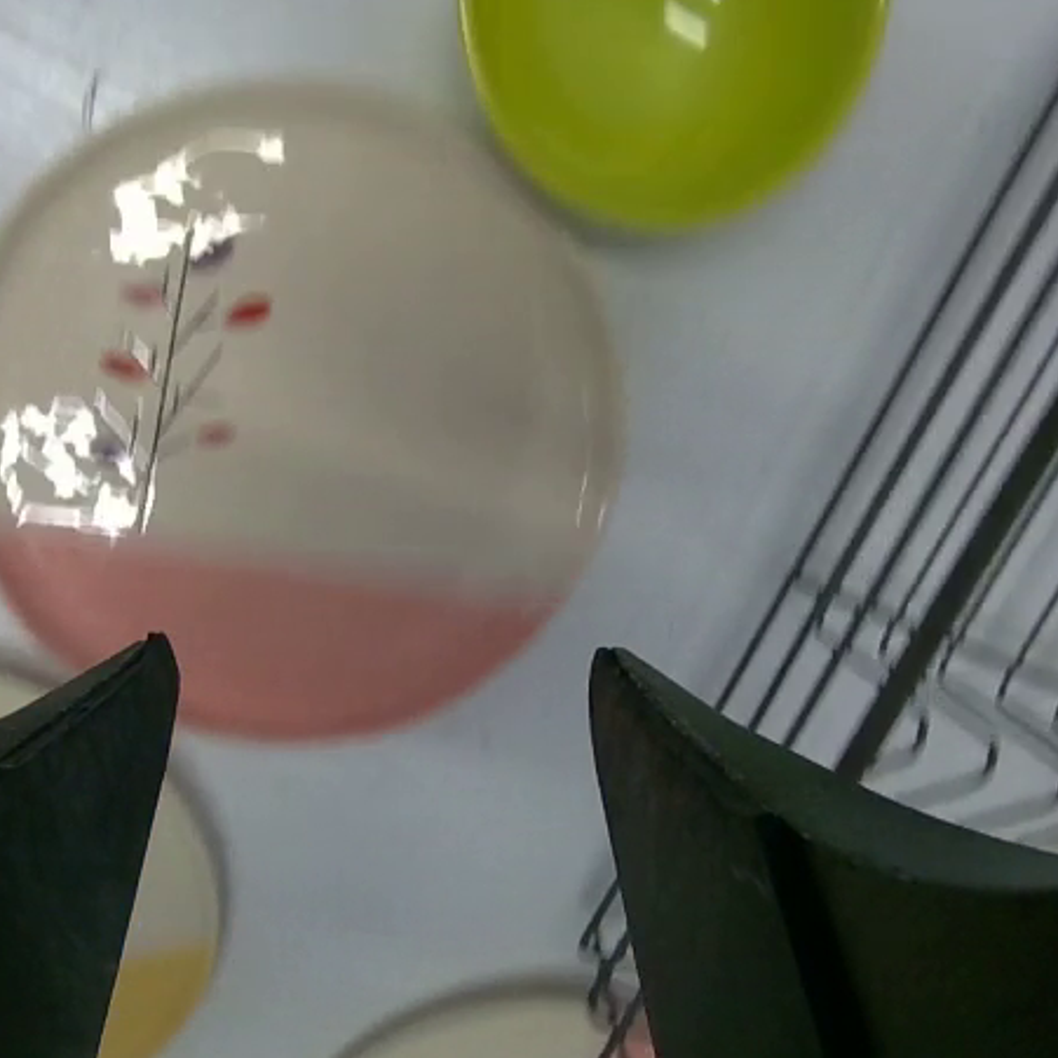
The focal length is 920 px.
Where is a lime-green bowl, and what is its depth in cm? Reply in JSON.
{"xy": [658, 106], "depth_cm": 27.1}
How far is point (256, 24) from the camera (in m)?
0.255
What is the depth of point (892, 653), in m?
0.360
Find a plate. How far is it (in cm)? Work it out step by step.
Pixel: (282, 411)
Edge pixels: (56, 169), (503, 660)
Span in the image = sqrt((503 - 56)^2 + (660 - 169)^2) = 664 px
True span: about 20.9 cm
Distance from the camera = focal length * true span / span in the image = 920 * 20.9 / 664 = 29.0 cm
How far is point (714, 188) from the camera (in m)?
0.254
